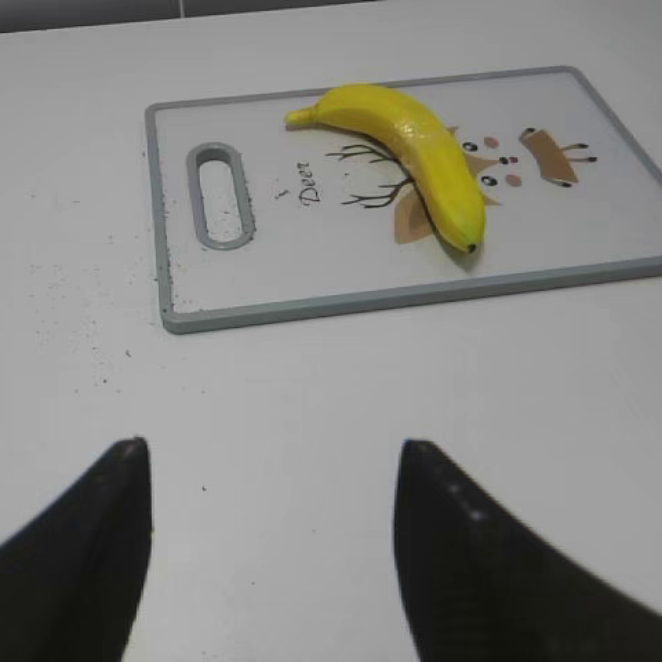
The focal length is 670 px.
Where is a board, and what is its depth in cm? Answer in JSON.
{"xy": [588, 235], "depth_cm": 44.2}
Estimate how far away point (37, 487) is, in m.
0.35
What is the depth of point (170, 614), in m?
0.31
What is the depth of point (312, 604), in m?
0.31
